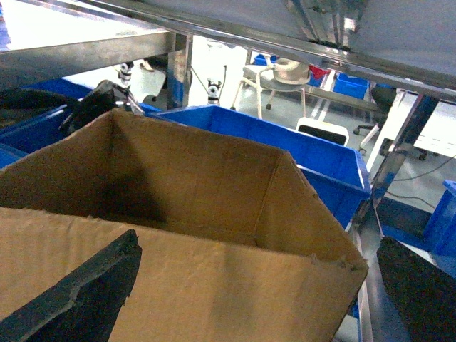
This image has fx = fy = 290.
(1) Camera distance of the box at 249,260?
(A) 22.2 centimeters (B) 39.8 centimeters
Solution: A
(2) Up or down, in the image from the gripper's camera, to point the fingers at the box at 249,260?
(A) up (B) down
Solution: B
